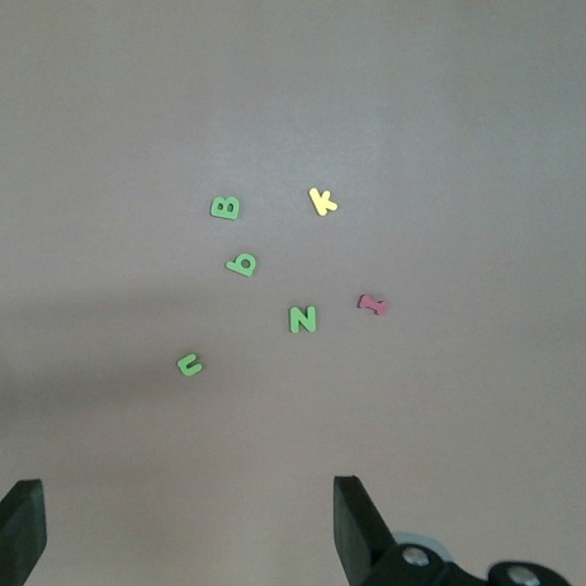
Getting the fingertips onto the small green letter at pixel (242, 265) requires moving four centimetres to the right, six centimetres up and forty-three centimetres forward.
